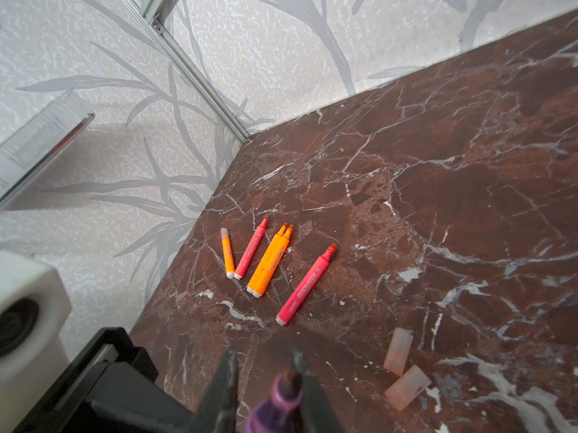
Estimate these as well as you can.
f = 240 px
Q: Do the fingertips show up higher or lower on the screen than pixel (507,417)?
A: Higher.
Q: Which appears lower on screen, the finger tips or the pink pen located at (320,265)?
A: The finger tips.
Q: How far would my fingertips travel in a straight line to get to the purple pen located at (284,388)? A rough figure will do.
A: About 2 centimetres.
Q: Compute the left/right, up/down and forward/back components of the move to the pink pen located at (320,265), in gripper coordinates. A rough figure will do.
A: Right: 8 centimetres, then down: 11 centimetres, then forward: 20 centimetres.
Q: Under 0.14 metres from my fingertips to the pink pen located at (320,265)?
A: No
